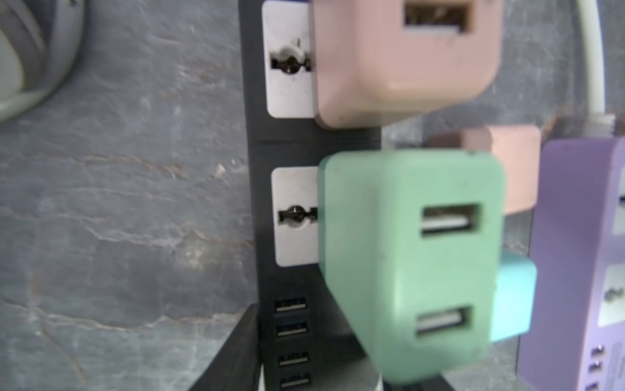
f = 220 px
Input: Measure how much further back the black strip at (304, 145) is relative to the green plug at (405, 253).
(A) 7.9 inches
(B) 4.6 inches
(C) 2.7 inches
(D) 1.6 inches
Output: (D)
Input: Give the depth of point (67, 144) relative to the camera.
(A) 1.7 inches
(B) 3.5 inches
Output: (B)
Input: Looking at this photo, what's the depth of point (72, 68)?
(A) 5.7 inches
(B) 3.4 inches
Output: (B)
Input: Tell me the distance from the camera to point (572, 178).
(A) 4.8 inches
(B) 2.9 inches
Output: (A)
Input: Which is at a greater distance from the camera, point (544, 195) or point (124, 175)?
(A) point (124, 175)
(B) point (544, 195)
Output: (B)
Input: How far from the camera would you say point (229, 302) is?
(A) 0.4 inches
(B) 2.0 inches
(C) 4.3 inches
(D) 0.9 inches
Output: (C)
Input: camera to point (215, 298) distance pls
(A) 8.5 inches
(B) 4.3 inches
(C) 17.1 inches
Output: (B)
Input: Using depth, how far is point (544, 195) from the black strip at (304, 145)?
(A) 3.7 inches
(B) 6.2 inches
(C) 10.4 inches
(D) 17.5 inches
Output: (B)
